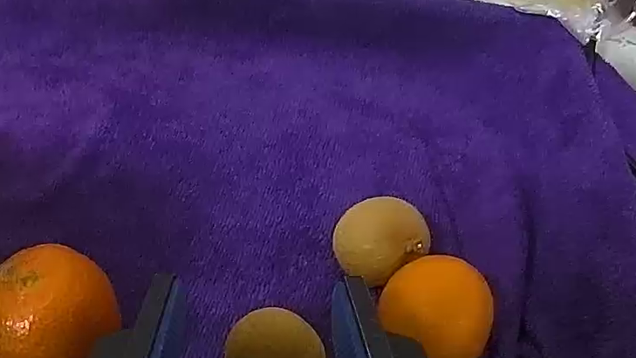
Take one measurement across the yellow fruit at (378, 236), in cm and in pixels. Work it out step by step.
Physical span ≈ 2.8 cm
Edge pixels: (339, 265), (417, 209)
Span in the image = √((417 - 339)² + (265 - 209)²) = 96 px
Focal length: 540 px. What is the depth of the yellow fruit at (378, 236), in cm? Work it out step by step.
Distance = focal length × physical span / span in the image = 540 × 2.8 / 96 = 15.8 cm
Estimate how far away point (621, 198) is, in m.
0.14
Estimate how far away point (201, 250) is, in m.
0.17
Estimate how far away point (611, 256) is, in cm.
12.8
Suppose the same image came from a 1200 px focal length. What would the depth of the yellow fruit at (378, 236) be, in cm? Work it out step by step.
Distance = focal length × physical span / span in the image = 1200 × 2.8 / 96 = 35.0 cm
